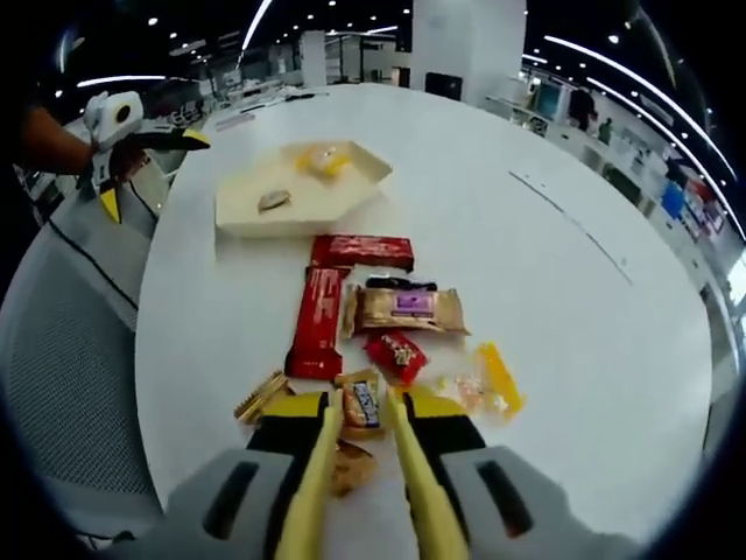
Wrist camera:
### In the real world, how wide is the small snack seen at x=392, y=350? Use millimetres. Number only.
24

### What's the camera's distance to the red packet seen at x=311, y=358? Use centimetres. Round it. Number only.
14

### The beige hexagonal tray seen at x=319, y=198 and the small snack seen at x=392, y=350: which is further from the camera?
beige hexagonal tray

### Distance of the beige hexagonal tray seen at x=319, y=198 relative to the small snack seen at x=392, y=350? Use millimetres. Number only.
195

